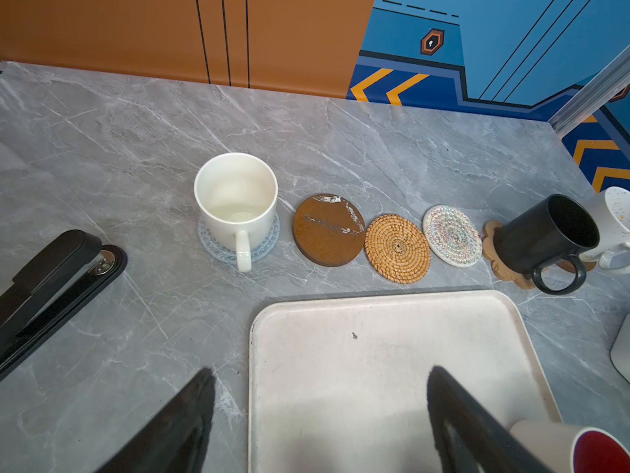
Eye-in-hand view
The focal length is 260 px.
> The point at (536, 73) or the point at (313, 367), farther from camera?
the point at (536, 73)
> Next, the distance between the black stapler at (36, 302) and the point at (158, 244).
about 0.118 meters
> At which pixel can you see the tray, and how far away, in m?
(362, 327), 0.342 meters
